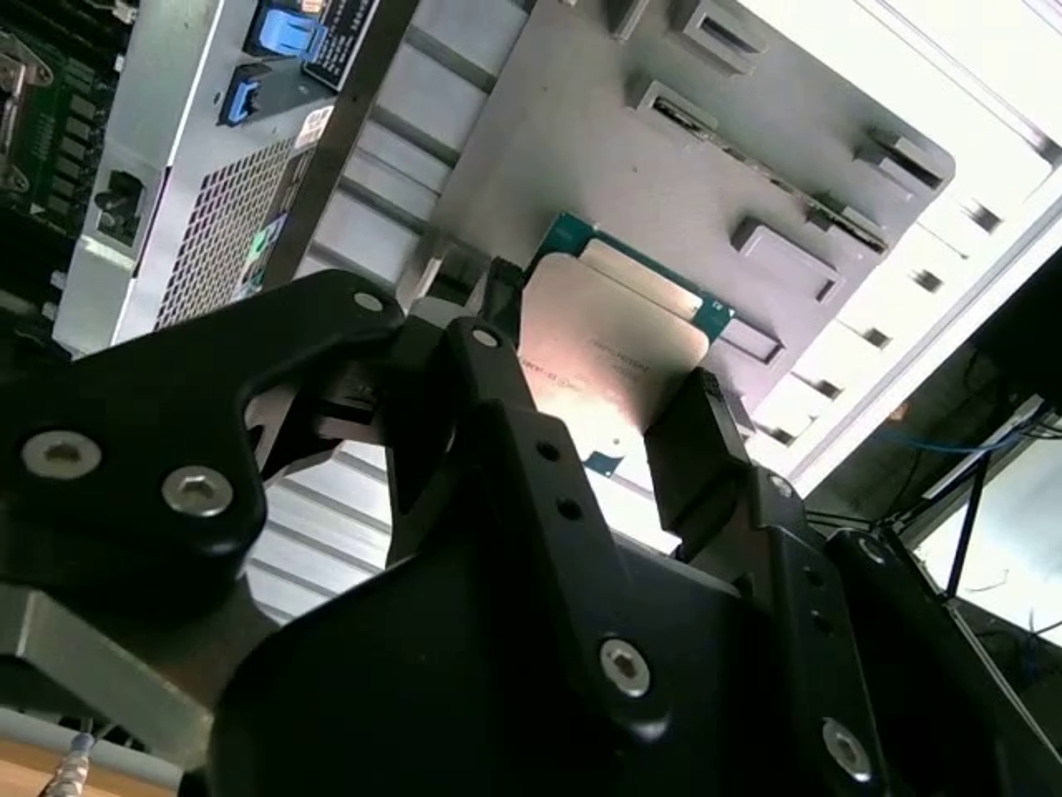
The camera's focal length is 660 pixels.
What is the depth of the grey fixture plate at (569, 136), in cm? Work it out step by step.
Physical size ≈ 21.5 cm
Opposite edges: (505, 69), (864, 277)
Size in pixels = √((864 − 505)² + (277 − 69)²) = 415 px
Distance = focal length × physical size / size in pixels = 660 × 21.5 / 415 = 34.2 cm
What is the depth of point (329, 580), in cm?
47.3
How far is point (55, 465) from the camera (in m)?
0.061
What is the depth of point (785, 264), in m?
0.338
